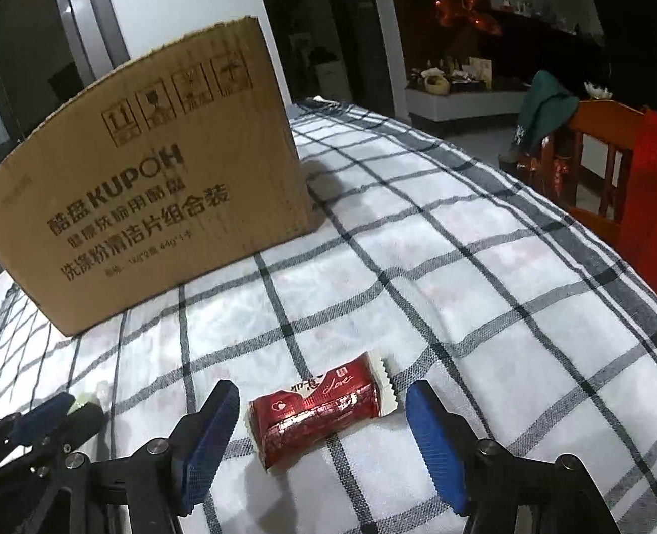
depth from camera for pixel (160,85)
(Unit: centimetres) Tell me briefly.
Looks like 12.4 centimetres.
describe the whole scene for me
A table covered in a white cloth with dark grey checks holds a printed cardboard box and a small red wrapped item. Black gripper fingers reach in from the bottom edge. Behind the table there's a wooden chair with a green cloth on it, and a dim room with a cluttered counter.
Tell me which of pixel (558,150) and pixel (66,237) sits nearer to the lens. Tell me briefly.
I'd say pixel (66,237).
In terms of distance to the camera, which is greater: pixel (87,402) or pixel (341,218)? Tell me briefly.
I'd go with pixel (341,218).
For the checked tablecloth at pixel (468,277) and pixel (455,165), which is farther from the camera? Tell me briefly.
I think pixel (455,165).
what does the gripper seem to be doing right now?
It looks like it's lining up to grasp the small wrapped item lying between its open fingers.
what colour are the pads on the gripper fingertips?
The pads on the gripper fingertips are blue.
